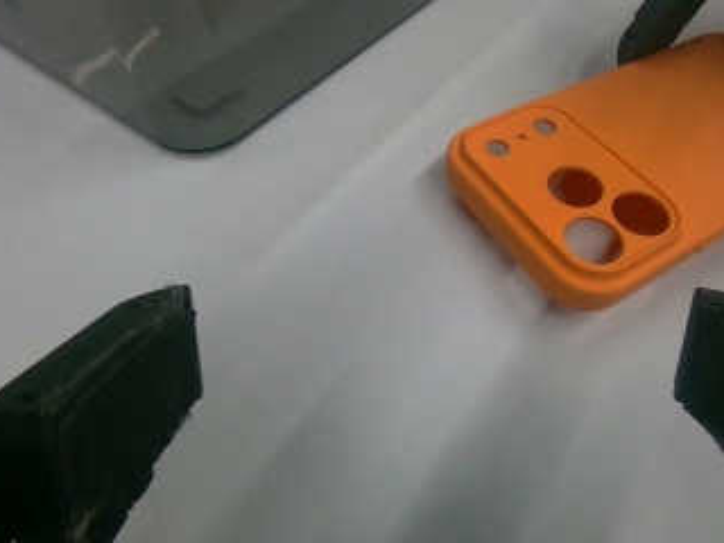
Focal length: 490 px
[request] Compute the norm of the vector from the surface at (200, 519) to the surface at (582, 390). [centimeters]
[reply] The distance from the surface at (200, 519) to the surface at (582, 390) is 10.7 centimeters.
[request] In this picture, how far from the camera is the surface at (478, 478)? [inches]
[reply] In camera coordinates, the surface at (478, 478) has a depth of 4.9 inches.
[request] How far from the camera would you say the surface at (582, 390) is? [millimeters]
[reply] Relative to the camera, the surface at (582, 390) sits at a depth of 139 millimeters.
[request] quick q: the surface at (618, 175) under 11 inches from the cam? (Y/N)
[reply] Y
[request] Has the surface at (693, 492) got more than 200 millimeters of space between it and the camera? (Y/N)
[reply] N
